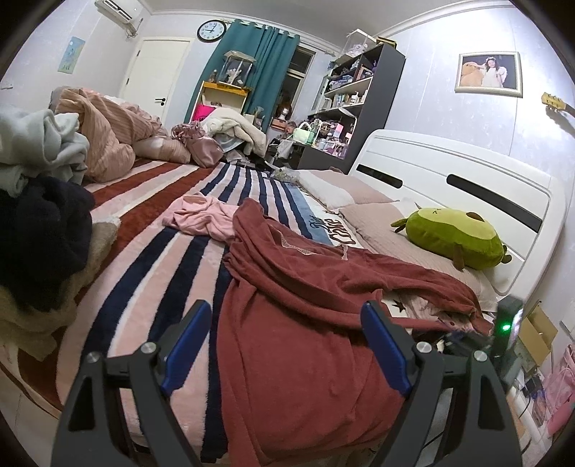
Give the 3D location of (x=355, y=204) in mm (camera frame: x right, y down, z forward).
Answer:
(315, -175, 957)

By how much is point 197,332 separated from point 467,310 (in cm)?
59.7

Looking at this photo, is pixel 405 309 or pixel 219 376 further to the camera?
pixel 405 309

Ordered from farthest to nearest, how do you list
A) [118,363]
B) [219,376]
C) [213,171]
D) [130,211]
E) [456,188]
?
1. [213,171]
2. [456,188]
3. [130,211]
4. [219,376]
5. [118,363]

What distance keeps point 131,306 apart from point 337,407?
0.264m

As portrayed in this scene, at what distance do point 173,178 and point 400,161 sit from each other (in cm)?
121.4

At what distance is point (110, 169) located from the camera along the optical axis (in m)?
0.472

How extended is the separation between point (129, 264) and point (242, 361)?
0.219 meters

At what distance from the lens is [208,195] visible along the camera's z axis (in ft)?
2.291

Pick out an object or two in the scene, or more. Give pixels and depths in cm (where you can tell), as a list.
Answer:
- green plush toy [452, 234]: 51.9 cm
- bed [151, 251]: 31.9 cm
- bunched quilt [107, 132]
- pink garment [201, 215]: 44.8 cm
- headboard [449, 172]: 80.6 cm
- red garment [306, 323]: 29.7 cm

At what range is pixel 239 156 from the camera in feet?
6.115

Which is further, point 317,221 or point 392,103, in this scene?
point 392,103

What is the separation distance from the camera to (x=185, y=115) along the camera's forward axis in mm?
2420

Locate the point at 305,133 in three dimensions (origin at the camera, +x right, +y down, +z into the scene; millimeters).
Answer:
(191, -1097, 2001)

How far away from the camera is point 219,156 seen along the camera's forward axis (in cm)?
109.0

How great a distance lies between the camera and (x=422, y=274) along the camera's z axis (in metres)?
0.446

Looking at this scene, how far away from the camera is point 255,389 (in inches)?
7.33

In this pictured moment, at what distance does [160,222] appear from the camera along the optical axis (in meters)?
0.420
